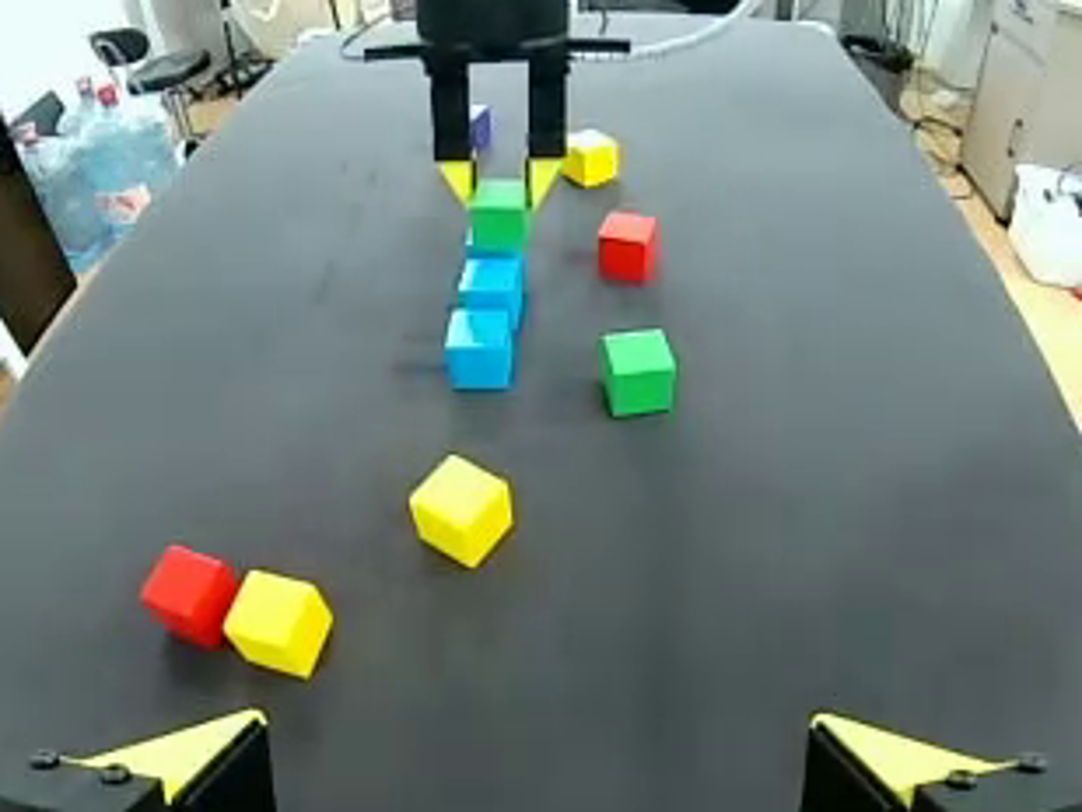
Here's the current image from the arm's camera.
Would a ruler show the yellow cube at (456, 509) as wider than 2 centimeters?
=> yep
Along the viewing direction, how far away is the red cube at (194, 589)? Report lengths in cm.
=> approx. 28.4 centimeters
Between the yellow cube at (456, 509) and the blue cube at (481, 344), what's closest to the camera?
=> the yellow cube
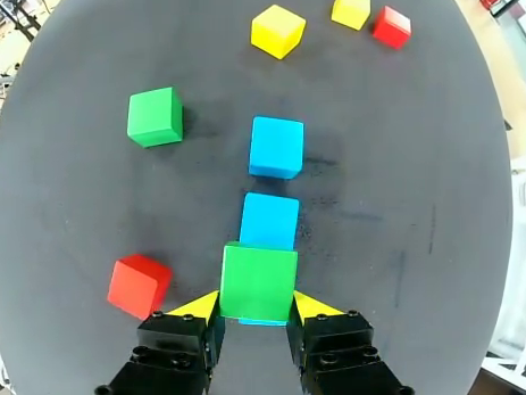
Would a ruler show the green cube at (258, 277) as wider than 1.8 centimeters?
=> yep
Along the viewing direction, how far away is the green cube at (258, 277)? Report lengths in cm.
=> approx. 9.1 centimeters
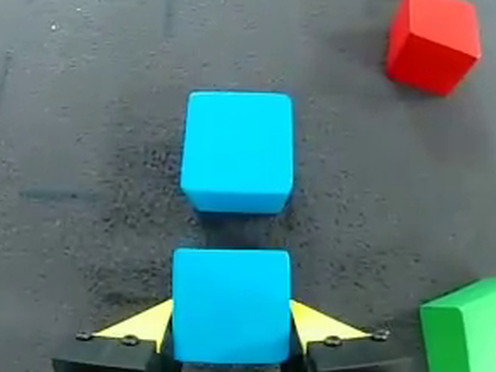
Would a ruler show the blue cube at (231, 293) as wider than 1.9 centimeters?
=> yep
Along the viewing direction, how far away is the blue cube at (231, 293)? Report lengths in cm.
=> approx. 8.8 centimeters
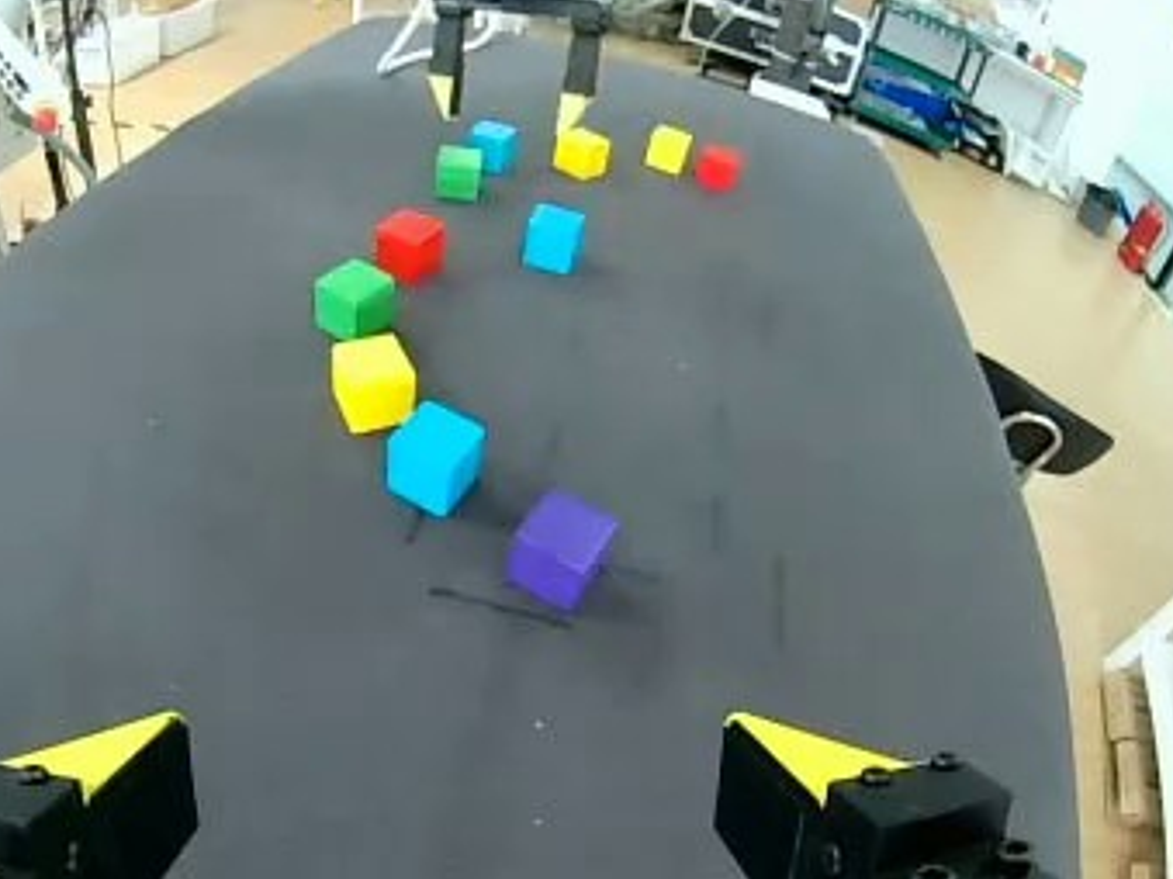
Would a ruler show the purple cube at (565, 538) as wider than 2 centimeters?
=> yep
Along the viewing direction, how far away is the blue cube at (434, 458)? Report lengths in cm.
=> approx. 29.3 centimeters
